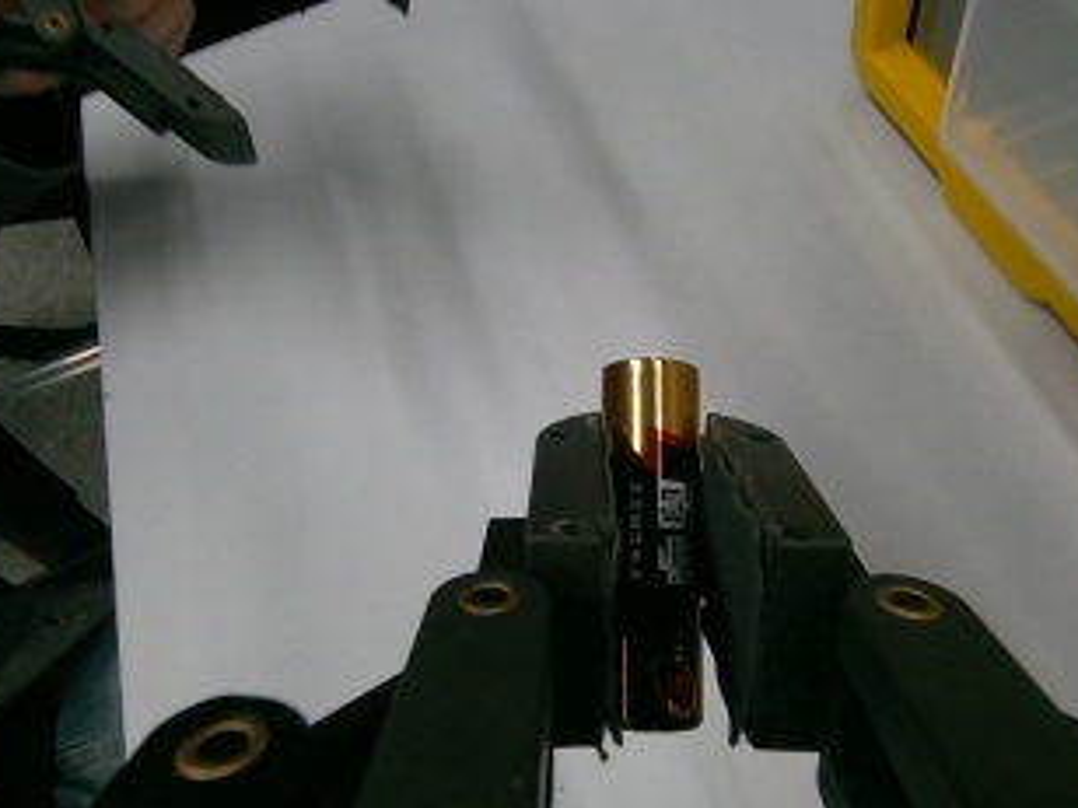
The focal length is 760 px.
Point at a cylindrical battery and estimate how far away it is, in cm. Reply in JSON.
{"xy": [652, 393], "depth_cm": 9.5}
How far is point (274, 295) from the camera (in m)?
0.328
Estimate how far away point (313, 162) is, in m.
0.363
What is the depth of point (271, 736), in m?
0.055
